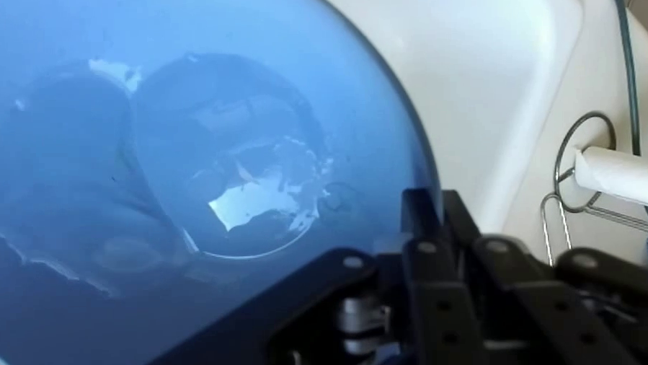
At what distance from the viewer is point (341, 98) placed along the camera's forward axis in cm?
18.3

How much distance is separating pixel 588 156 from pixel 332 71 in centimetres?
59.9

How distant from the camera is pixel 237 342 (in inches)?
3.76

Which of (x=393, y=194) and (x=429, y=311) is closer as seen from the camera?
(x=429, y=311)

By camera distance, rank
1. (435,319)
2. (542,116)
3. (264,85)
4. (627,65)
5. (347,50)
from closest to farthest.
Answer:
(435,319), (347,50), (264,85), (542,116), (627,65)

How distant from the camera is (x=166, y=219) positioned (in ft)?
0.722

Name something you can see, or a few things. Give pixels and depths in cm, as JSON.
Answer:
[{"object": "blue bowl", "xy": [88, 11], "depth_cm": 17.0}]

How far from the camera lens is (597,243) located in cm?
75.9

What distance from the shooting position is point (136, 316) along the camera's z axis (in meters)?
0.207

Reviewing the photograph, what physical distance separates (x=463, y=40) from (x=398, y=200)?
45.6 centimetres

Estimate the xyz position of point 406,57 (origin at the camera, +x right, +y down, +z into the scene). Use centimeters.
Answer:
(9.5, -14.4, 60.1)

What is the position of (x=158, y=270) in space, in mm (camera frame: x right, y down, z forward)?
(-67, 36, 217)

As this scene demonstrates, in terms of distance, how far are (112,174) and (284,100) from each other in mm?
75

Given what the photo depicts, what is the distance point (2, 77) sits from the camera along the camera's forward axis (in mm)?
178

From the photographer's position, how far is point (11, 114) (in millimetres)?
188

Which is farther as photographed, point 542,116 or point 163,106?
point 542,116

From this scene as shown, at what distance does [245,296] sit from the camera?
0.214m

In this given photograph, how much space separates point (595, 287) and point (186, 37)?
0.486ft
